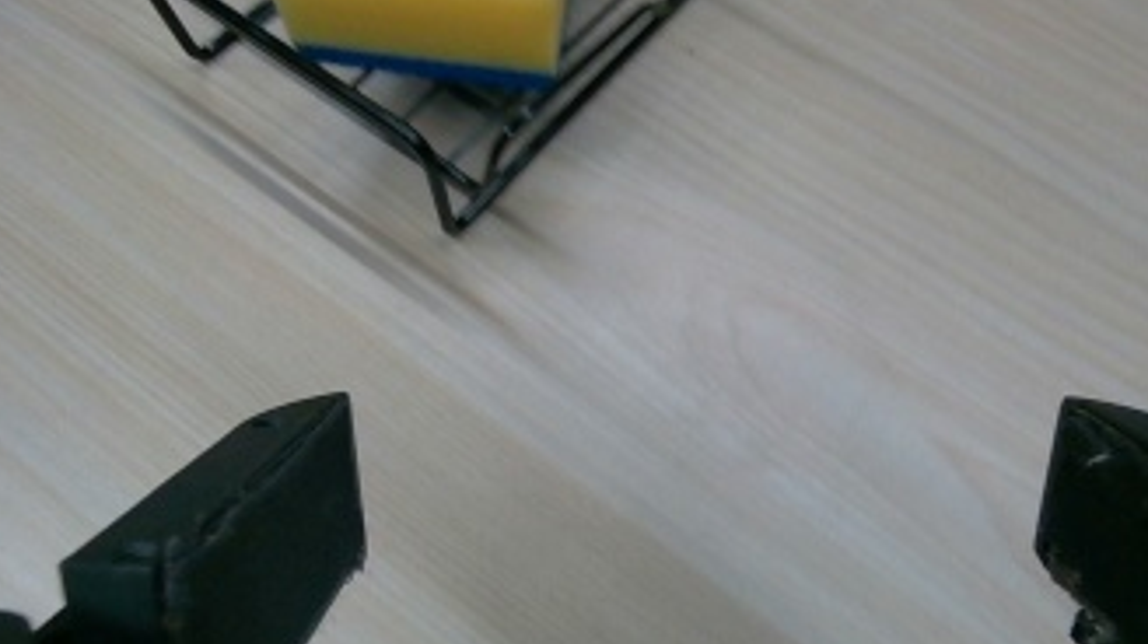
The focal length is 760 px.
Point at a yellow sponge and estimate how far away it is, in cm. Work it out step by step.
Position in the image: (435, 19)
Edge pixels: (285, 22), (561, 22)
Apparent span = 561 - 285 = 276 px
Actual span: about 6.8 cm
Depth = focal length * actual span / apparent span = 760 * 6.8 / 276 = 18.7 cm
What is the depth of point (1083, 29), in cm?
27.3
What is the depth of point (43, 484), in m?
0.192
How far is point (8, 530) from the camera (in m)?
0.188
